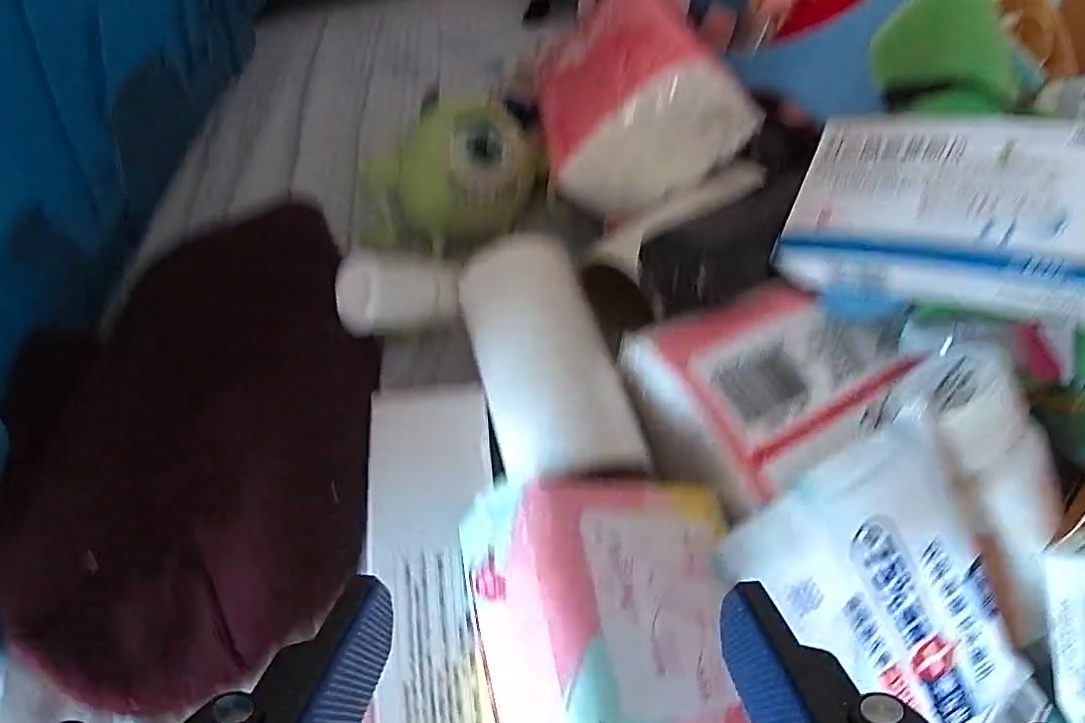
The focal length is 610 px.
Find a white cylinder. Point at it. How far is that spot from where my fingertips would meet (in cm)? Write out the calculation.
Where the fingertips would meet: at (549, 588), depth ~ 13.1 cm
White cylinder: at (560, 410), depth ~ 18.5 cm
Forward = object depth - fingertip depth = 18.5 - 13.1 = 5.4 cm
Right of the fingertips ~ 0.3 cm
Down from the fingertips ~ -4.0 cm
Straight-line distance = sqrt(forward**2 + right**2 + down**2) = sqrt(5.4**2 + 0.3**2 + (-4.0)**2) = 6.7 cm
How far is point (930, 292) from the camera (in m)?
0.158
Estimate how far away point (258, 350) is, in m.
0.203
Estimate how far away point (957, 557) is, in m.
0.135
